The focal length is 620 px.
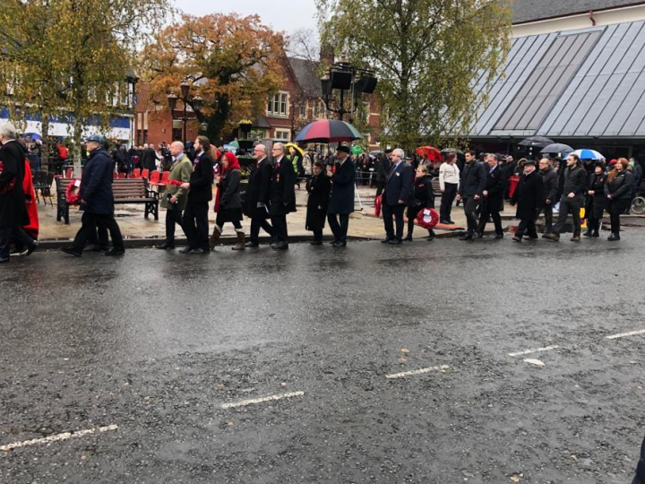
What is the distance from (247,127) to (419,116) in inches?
498

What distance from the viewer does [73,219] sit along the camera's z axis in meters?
13.6

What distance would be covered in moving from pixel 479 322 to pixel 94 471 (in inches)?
169

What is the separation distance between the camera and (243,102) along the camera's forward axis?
50365mm

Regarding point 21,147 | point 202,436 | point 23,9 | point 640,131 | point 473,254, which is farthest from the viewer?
point 640,131

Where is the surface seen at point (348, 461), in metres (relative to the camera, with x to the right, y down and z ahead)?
(0.14, 1.20, 3.40)

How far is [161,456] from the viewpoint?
335 cm

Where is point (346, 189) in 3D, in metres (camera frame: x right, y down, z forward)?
(0.44, -0.99, 11.71)

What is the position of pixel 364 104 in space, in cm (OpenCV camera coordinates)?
(132, -436, 1973)

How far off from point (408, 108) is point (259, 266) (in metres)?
11.5

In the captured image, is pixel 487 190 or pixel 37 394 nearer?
pixel 37 394

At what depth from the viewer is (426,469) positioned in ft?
11.0

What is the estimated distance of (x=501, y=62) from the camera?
21578mm

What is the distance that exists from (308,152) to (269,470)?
34196 mm

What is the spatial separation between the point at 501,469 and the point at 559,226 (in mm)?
11423

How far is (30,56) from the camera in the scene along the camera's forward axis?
13.4m

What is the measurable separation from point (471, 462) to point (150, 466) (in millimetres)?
1743

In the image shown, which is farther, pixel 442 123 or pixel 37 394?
pixel 442 123

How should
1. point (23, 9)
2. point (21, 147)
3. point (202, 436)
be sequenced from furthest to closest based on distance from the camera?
point (23, 9)
point (21, 147)
point (202, 436)

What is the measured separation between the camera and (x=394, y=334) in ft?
19.1

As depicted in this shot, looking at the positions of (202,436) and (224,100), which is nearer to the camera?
(202,436)

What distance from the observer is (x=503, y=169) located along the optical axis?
14.4 m

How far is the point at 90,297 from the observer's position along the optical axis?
688 centimetres
